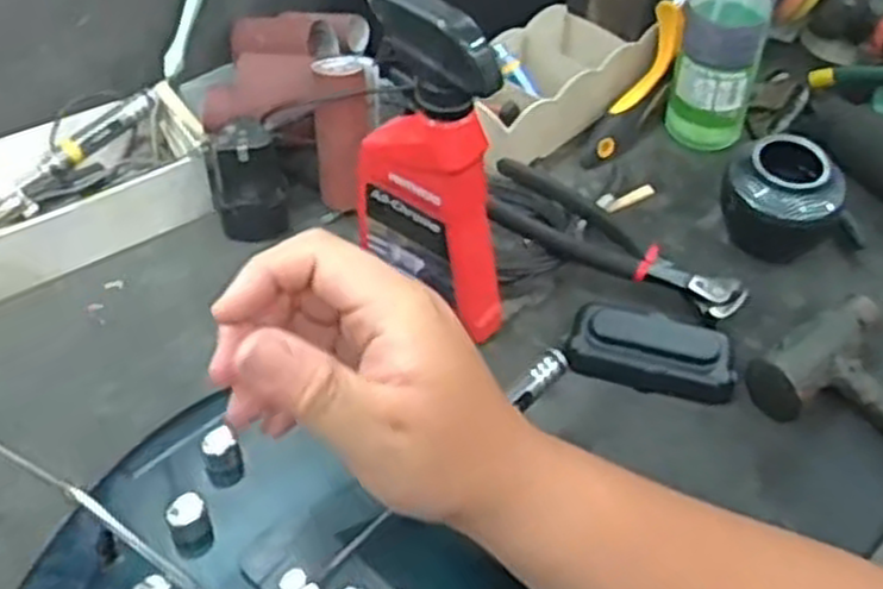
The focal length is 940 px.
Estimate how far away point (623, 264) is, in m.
0.649
